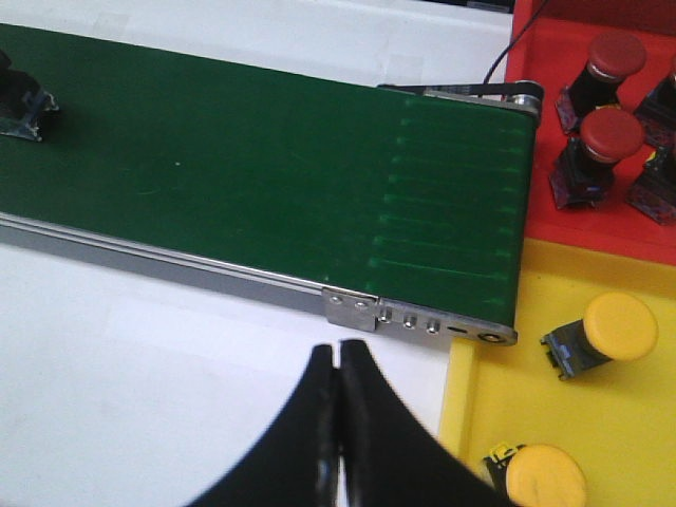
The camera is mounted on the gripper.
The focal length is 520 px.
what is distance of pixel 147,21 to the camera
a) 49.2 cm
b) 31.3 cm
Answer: a) 49.2 cm
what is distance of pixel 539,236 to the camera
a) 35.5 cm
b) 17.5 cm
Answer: a) 35.5 cm
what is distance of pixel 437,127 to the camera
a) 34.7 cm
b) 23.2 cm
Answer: a) 34.7 cm
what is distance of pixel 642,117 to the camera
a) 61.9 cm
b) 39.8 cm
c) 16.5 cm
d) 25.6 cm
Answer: b) 39.8 cm
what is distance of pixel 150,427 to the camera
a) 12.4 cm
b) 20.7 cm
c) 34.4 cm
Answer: c) 34.4 cm
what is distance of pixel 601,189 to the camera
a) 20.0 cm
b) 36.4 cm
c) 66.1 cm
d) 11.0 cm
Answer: b) 36.4 cm
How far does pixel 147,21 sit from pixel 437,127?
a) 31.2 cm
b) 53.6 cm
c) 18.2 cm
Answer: a) 31.2 cm
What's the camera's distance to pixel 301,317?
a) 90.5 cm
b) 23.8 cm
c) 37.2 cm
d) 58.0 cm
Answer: c) 37.2 cm
